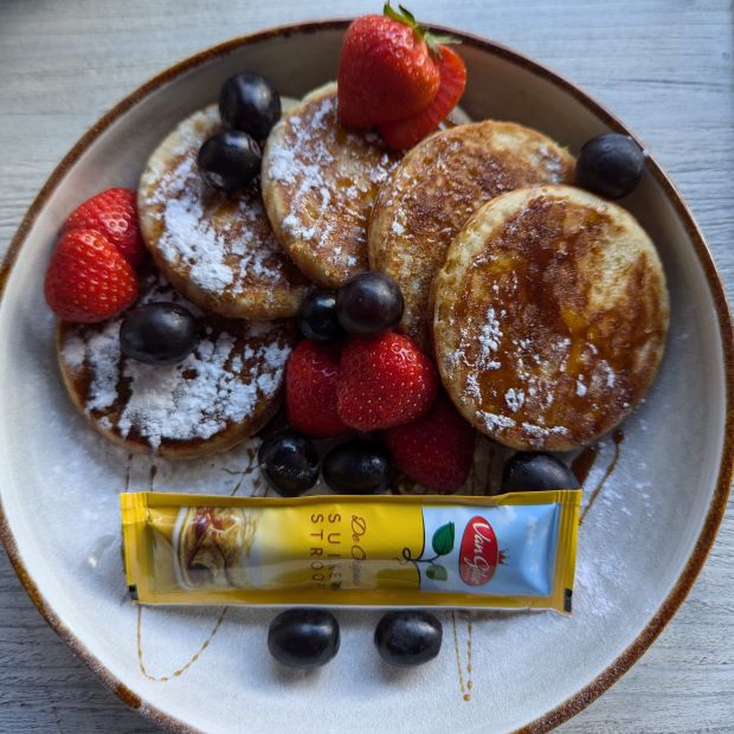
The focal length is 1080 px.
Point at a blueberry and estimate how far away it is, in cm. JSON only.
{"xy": [536, 472], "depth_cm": 29.2}
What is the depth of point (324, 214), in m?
0.30
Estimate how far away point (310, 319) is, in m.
0.29
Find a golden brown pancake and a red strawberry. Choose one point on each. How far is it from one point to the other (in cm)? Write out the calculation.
Golden brown pancake: at (549, 316), depth ≈ 29.3 cm
Red strawberry: at (435, 109), depth ≈ 30.5 cm
Gap in the image plane ≈ 6.7 cm
Depth gap = 30.5 - 29.3 = 1.2 cm
Distance = √(gap in the image plane² + depth gap²) = √(6.7² + 1.2²) = 6.8 cm
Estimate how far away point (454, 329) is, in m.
0.29
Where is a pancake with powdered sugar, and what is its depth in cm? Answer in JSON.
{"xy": [180, 388], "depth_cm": 30.4}
